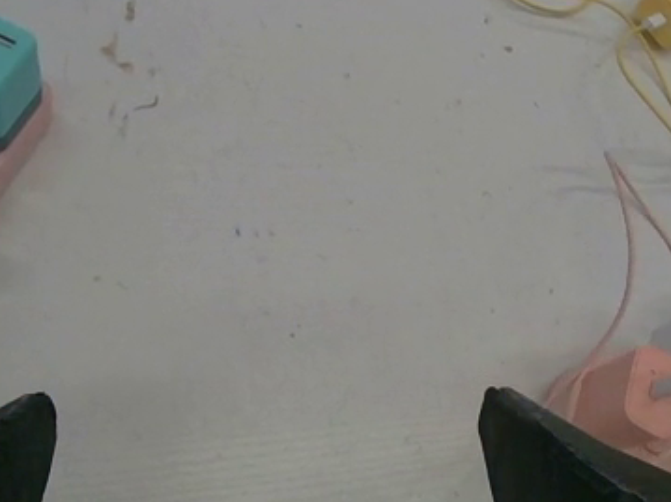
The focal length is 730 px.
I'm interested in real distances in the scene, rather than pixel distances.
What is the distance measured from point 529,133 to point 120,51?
261mm

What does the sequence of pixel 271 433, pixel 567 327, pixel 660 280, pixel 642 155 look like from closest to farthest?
1. pixel 271 433
2. pixel 567 327
3. pixel 660 280
4. pixel 642 155

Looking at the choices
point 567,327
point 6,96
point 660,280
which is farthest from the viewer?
point 660,280

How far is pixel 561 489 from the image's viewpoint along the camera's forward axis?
4.12 inches

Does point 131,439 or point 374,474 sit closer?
point 131,439

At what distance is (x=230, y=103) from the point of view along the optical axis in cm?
42.3

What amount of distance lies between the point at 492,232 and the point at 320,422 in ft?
0.531

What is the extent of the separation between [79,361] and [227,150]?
14.4 cm

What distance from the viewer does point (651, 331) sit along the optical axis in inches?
17.44

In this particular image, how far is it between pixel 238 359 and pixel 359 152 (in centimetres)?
15.0

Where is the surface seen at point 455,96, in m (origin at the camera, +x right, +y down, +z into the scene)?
(0.077, -0.100, 0.478)

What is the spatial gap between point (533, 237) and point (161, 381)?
0.783 feet

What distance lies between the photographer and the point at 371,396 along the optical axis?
1.215ft

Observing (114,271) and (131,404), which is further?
(114,271)

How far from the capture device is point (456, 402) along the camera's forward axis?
384 millimetres

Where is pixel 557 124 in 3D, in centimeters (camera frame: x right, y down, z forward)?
(14.8, -8.5, 49.6)

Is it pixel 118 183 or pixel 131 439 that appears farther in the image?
pixel 118 183

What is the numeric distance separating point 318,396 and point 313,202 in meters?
0.111

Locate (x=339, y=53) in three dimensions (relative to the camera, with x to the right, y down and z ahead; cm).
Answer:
(0.2, -12.4, 46.5)

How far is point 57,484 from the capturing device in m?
0.308

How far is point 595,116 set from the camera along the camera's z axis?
1.672 ft

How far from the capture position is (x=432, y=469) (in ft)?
1.193

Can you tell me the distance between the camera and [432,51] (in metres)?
0.490
